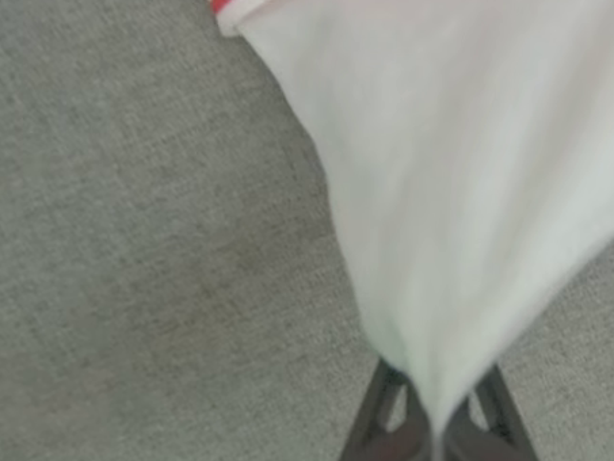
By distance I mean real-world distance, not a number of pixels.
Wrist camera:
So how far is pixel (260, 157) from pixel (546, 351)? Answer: about 3.6 in
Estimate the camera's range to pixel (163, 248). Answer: about 6.7 in
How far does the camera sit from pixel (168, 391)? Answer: about 6.9 in
